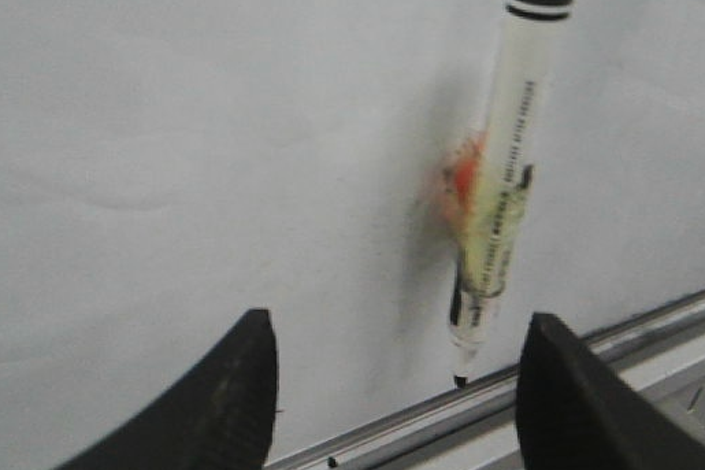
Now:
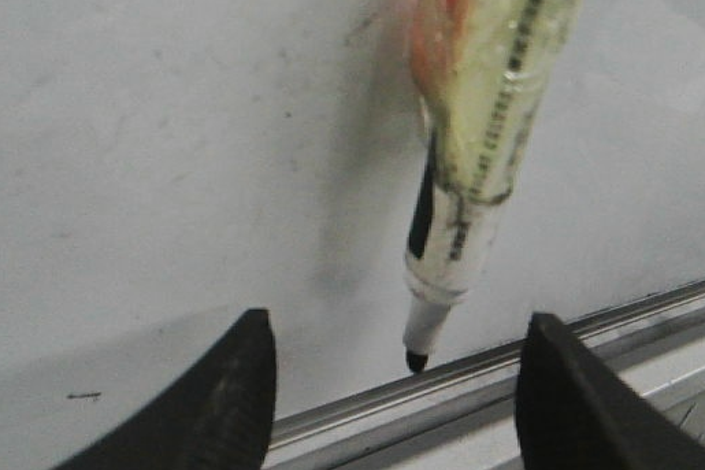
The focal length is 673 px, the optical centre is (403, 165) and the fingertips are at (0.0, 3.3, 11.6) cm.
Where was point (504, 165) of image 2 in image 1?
[497, 276]
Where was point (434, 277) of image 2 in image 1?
[465, 335]
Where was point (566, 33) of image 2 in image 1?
[523, 213]
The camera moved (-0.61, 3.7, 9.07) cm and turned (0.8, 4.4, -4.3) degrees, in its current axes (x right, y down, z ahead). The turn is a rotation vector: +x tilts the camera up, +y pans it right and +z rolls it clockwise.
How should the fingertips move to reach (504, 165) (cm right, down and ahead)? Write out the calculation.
In image 1: (497, 276)
Lens distortion: small
With the camera's turn undone = (497, 276) rotated by (-0.8, -4.4, 4.3) degrees = (436, 290)
Parallax in y = 290 − 165 = 125 px
Pixels from centre = 290 − 165 = 125 px
Depth = (focal length × move down − pixels from centre × move ahead) ÷ parallax = (673 × 3.7 − 125 × 9.07) ÷ 125 = (2490.1 − 1133.75) ÷ 125 = 1356.35 ÷ 125 = 10.9 cm
Right of the camera = (x − centre x) × depth ÷ focal length = (504 − 403) × 10.9 ÷ 673 = 1.6 cm
Down from the camera = (y − centre y) × depth ÷ focal length = (165 − 165) × 10.9 ÷ 673 = 0.0 cm
Offset = (right, down, depth) − fingertips = (1.6, 0.0, 10.9) − (0.0, 3.3, 11.6) = (1.6, -3.3, -0.7) cm
Between the fingers? no
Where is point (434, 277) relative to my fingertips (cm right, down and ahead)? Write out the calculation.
In image 1: (465, 335)
Lens distortion: small
With the camera's turn undone = (465, 335) rotated by (-0.8, -4.4, 4.3) degrees = (400, 347)
Parallax in y = 347 − 277 = 70 px
Pixels from centre = 347 − 165 = 182 px
Depth = (focal length × move down − pixels from centre × move ahead) ÷ parallax = (673 × 3.7 − 182 × 9.07) ÷ 70 = (2490.1 − 1650.74) ÷ 70 = 839.36 ÷ 70 = 12.0 cm
Right of the camera = (x − centre x) × depth ÷ focal length = (434 − 403) × 12.0 ÷ 673 = 0.6 cm
Down from the camera = (y − centre y) × depth ÷ focal length = (277 − 165) × 12.0 ÷ 673 = 2.0 cm
Offset = (right, down, depth) − fingertips = (0.6, 2.0, 12.0) − (0.0, 3.3, 11.6) = (0.6, -1.3, 0.4) cm
Between the fingers? maybe
